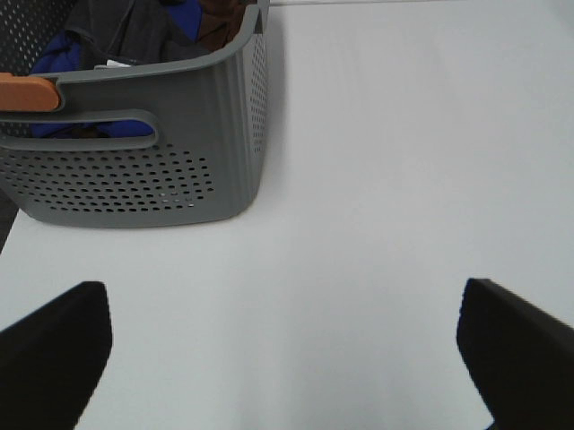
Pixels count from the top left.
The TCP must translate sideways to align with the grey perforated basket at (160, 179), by 9.8 centimetres left.
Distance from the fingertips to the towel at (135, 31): 43.9 centimetres.
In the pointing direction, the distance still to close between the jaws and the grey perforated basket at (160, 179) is 24.3 centimetres.
